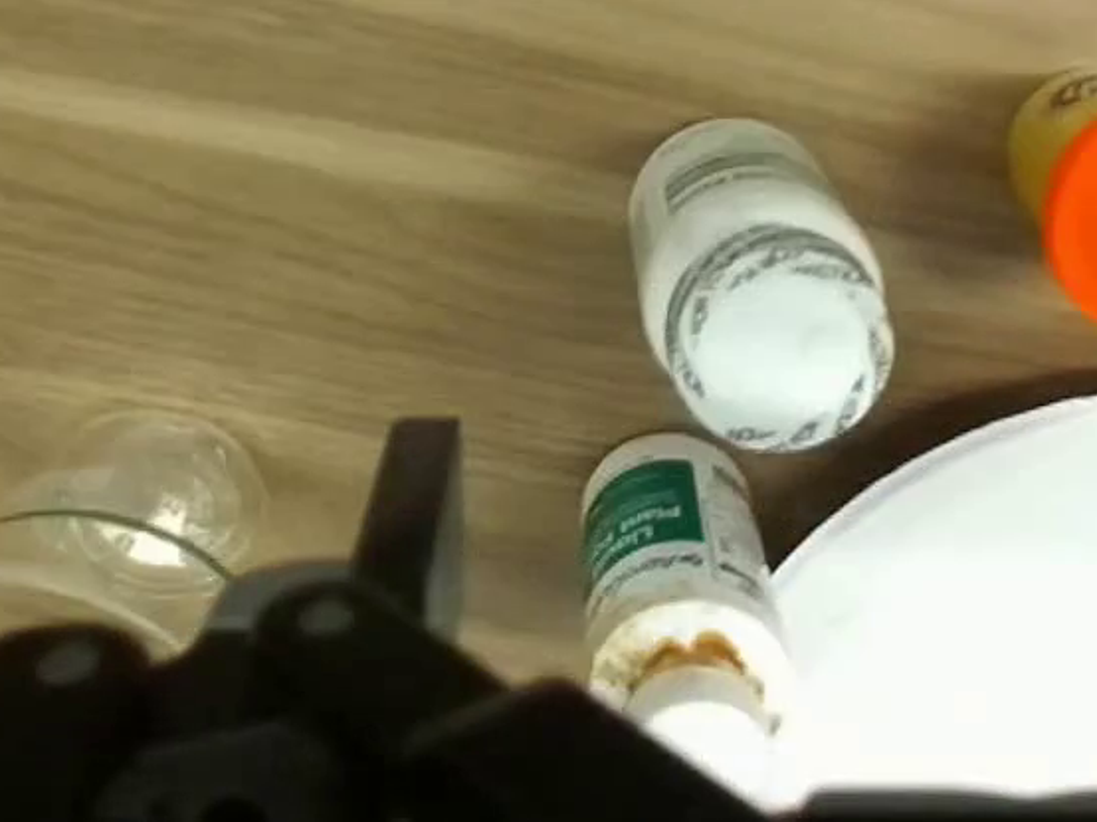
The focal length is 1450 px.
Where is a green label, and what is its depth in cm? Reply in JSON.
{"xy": [640, 513], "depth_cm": 31.8}
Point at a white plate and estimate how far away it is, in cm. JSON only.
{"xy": [1036, 656], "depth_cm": 37.3}
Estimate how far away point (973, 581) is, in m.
0.362
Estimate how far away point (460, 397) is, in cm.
35.2
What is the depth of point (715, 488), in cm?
33.3
